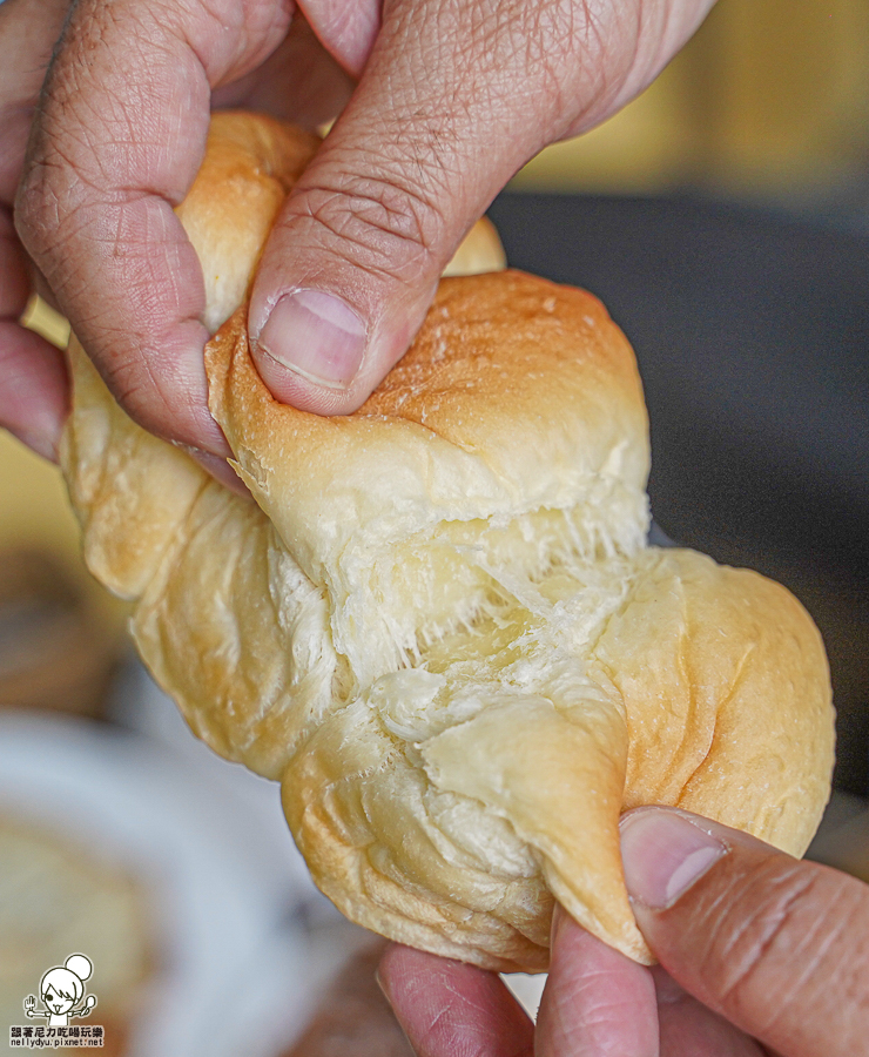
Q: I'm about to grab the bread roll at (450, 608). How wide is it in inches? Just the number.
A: 2.9
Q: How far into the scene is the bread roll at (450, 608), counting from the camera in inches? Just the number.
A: 7.9
